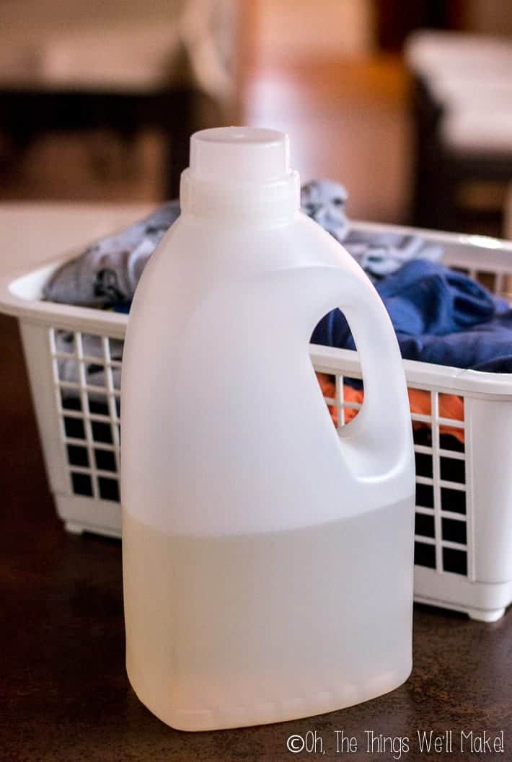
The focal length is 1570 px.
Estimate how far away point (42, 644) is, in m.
0.890
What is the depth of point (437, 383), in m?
0.854
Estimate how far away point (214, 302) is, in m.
0.750
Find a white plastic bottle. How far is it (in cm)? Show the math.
Position in the image: (259, 461)
Edge pixels: (241, 127), (272, 721)
Apparent size = sqrt((272 - 241)**2 + (721 - 127)**2) = 595 px
Actual size ~ 29.5 cm
Distance from the camera = focal length * actual size / apparent size = 1570 * 29.5 / 595 = 77.8 cm
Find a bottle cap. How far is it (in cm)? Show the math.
Position in the image: (239, 174)
Edge pixels: (183, 172), (297, 176)
Apparent size = sqrt((297 - 183)**2 + (176 - 172)**2) = 114 px
Actual size ~ 5.5 cm
Distance from the camera = focal length * actual size / apparent size = 1570 * 5.5 / 114 = 75.7 cm
